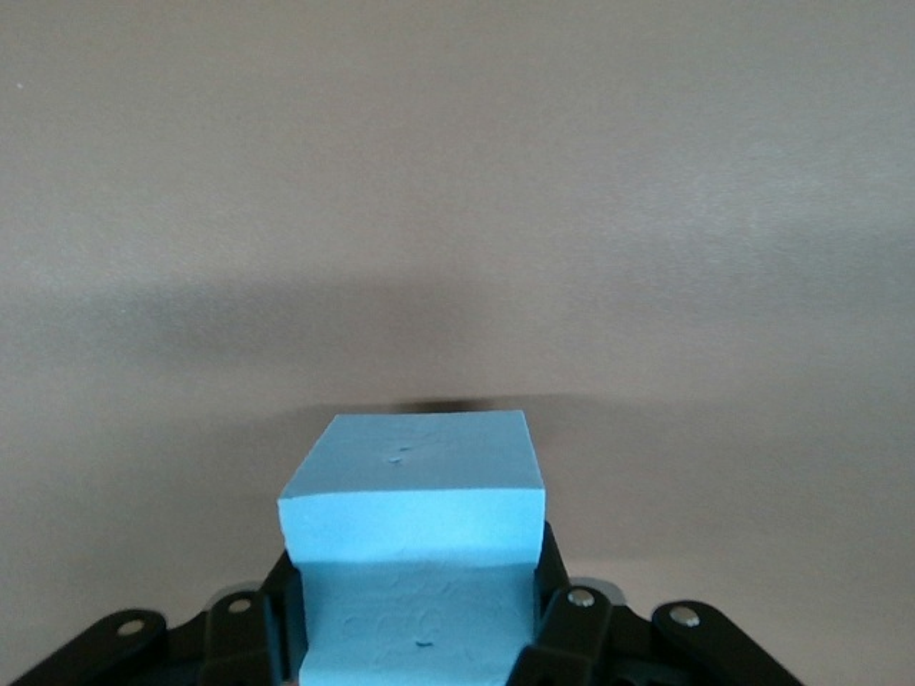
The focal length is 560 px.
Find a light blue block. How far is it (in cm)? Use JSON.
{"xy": [411, 513], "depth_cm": 12.4}
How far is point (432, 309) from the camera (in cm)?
20.4
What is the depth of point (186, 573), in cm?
22.1
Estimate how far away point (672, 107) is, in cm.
19.1
